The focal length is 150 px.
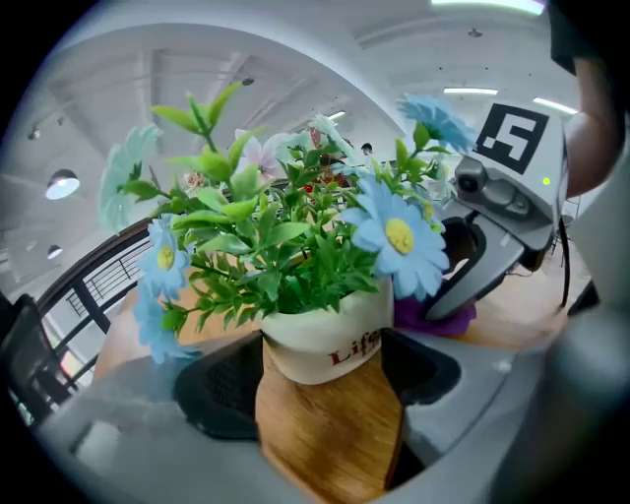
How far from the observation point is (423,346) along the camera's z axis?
61 mm

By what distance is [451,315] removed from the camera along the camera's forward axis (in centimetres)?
9.9

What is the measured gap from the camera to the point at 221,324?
17.3cm

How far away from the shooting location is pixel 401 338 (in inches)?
3.27

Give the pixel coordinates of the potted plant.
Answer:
(294, 245)

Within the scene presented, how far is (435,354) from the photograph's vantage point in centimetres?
5.0

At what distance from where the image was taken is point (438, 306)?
0.099 meters
